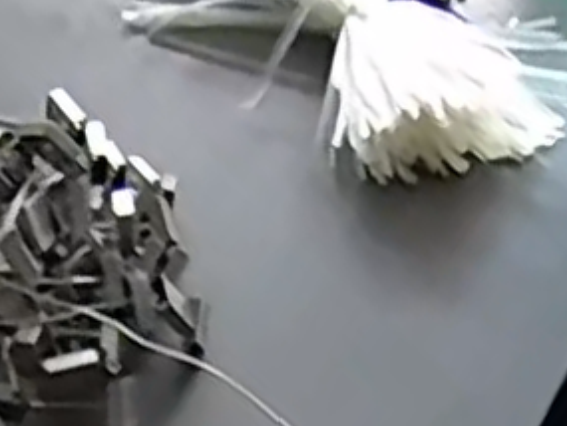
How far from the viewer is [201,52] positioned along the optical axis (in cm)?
102.5

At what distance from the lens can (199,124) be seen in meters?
0.956

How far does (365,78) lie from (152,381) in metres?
0.309

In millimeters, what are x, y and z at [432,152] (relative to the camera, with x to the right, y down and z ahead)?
(113, -46, 905)

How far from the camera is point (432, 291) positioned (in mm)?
855

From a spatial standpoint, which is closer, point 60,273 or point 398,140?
point 60,273

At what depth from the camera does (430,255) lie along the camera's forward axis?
865mm

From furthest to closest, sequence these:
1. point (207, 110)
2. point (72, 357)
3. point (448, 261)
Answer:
point (207, 110)
point (448, 261)
point (72, 357)

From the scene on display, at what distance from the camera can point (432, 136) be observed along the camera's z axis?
889 mm

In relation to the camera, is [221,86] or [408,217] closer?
[408,217]

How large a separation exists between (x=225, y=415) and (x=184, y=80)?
340 millimetres

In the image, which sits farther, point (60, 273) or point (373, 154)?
point (373, 154)

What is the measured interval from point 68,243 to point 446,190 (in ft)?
0.978

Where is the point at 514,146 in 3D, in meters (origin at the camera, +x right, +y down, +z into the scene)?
(0.181, -0.052, 0.932)

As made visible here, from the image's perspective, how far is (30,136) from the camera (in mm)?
738

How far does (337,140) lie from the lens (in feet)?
3.004

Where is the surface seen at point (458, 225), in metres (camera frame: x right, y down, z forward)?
(0.130, 0.010, 0.885)

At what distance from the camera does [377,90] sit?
0.910 m

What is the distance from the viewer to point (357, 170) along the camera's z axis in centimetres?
90.6

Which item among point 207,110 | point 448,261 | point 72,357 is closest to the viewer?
point 72,357

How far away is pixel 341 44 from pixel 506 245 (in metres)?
0.228

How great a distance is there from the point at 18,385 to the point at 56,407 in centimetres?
3.3

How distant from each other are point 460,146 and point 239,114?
17.8cm
